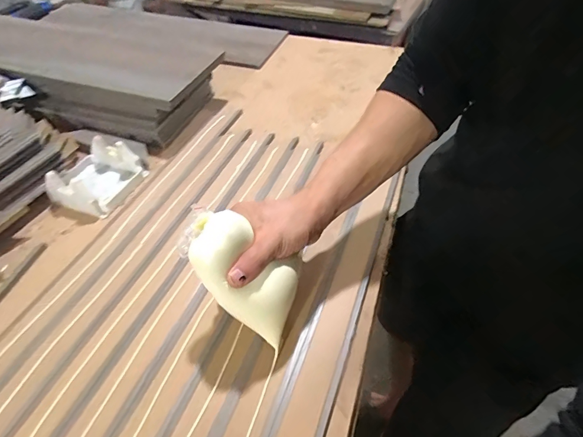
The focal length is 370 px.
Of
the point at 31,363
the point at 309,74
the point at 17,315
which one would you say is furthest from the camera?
the point at 309,74

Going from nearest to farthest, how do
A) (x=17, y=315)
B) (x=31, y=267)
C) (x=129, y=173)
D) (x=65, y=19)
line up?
1. (x=17, y=315)
2. (x=31, y=267)
3. (x=129, y=173)
4. (x=65, y=19)

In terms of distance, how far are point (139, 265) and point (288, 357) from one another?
22.5 cm

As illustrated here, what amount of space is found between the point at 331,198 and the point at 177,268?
0.213 m

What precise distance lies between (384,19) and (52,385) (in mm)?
1629

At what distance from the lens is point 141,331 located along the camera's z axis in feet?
1.342

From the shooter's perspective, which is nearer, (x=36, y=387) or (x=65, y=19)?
(x=36, y=387)

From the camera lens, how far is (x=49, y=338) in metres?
0.404

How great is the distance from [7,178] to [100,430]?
15.03 inches

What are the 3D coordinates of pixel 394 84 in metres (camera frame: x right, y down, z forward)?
(0.113, -0.148, 0.409)

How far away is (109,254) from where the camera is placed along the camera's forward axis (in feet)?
1.587

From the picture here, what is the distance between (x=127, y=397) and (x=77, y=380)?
57mm

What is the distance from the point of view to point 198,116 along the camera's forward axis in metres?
0.696

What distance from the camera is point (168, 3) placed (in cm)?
182.2

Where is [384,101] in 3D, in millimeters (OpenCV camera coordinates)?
(103, -129, 408)

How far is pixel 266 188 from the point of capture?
0.561 metres

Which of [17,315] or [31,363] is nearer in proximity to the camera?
[31,363]

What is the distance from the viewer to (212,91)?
767 mm

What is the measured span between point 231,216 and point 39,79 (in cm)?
53.8

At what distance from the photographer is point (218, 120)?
68.9 centimetres

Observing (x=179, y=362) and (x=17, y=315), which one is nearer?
(x=179, y=362)

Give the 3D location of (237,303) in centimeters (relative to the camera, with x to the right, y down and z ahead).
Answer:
(-5.0, 7.8, 34.0)

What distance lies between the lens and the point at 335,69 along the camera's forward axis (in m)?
0.805
